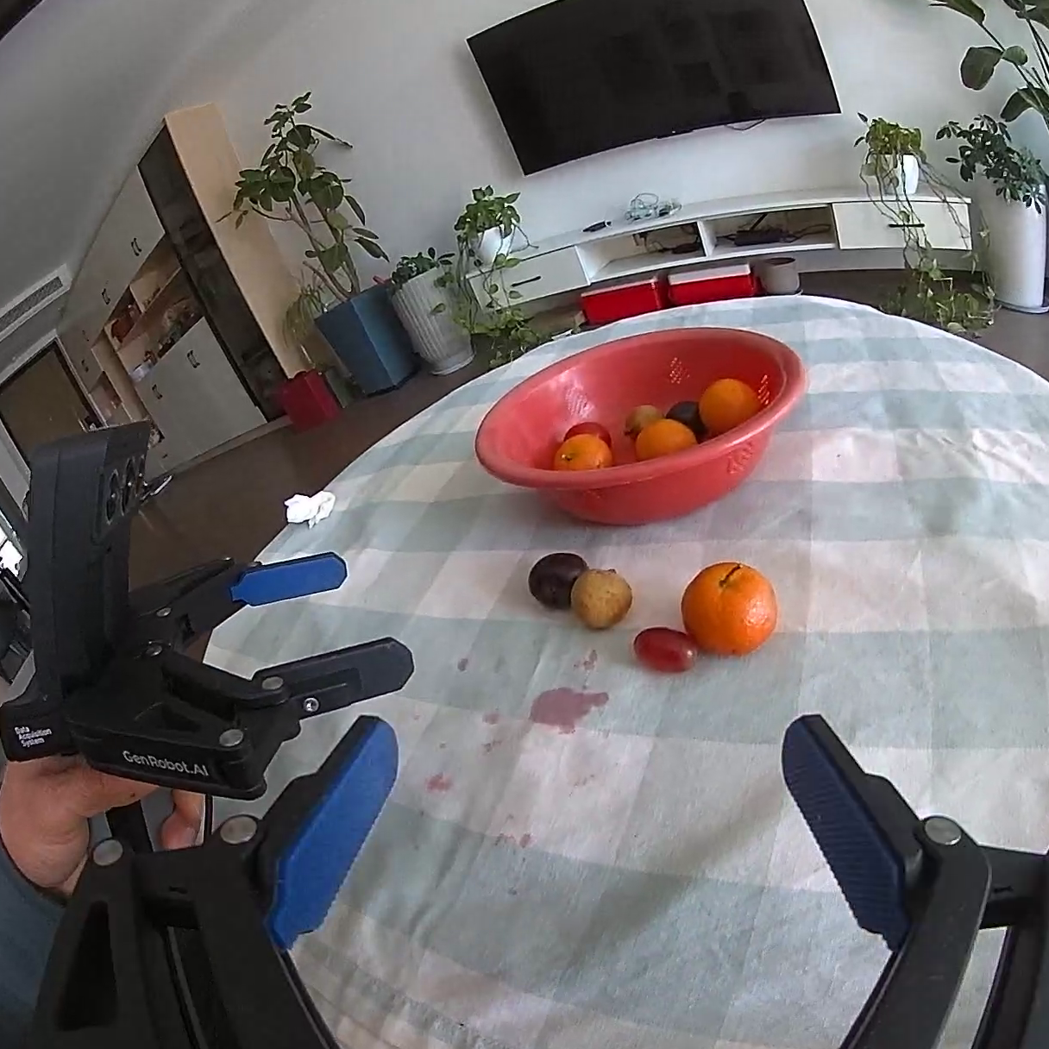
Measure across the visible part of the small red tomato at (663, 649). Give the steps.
True size ≈ 2.7 cm
Edges: (634, 642), (696, 658)
Size in pixels = sqrt((696 - 634)^2 + (658 - 642)^2) = 64 px
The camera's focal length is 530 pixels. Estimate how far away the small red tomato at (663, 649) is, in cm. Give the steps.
Depth = focal length * true size / size in pixels = 530 * 2.7 / 64 = 22.4 cm
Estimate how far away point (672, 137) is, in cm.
156.5
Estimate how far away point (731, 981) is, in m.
0.120
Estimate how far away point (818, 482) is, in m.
0.270
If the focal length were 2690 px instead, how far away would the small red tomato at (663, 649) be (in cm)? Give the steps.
Depth = focal length * true size / size in pixels = 2690 * 2.7 / 64 = 113.5 cm
